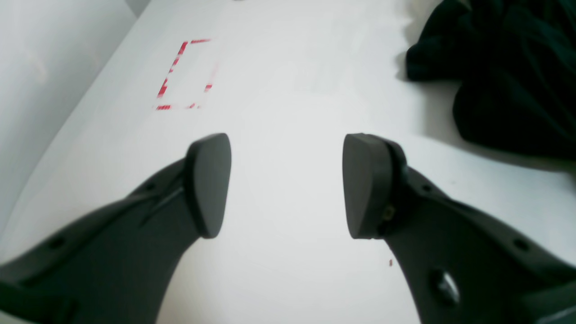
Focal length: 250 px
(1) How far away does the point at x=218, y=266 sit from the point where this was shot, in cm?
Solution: ~21.3 cm
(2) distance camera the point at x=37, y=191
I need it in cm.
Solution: ~31.4 cm
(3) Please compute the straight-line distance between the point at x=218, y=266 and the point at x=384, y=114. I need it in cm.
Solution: ~21.9 cm
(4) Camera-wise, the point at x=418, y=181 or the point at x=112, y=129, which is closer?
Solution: the point at x=418, y=181
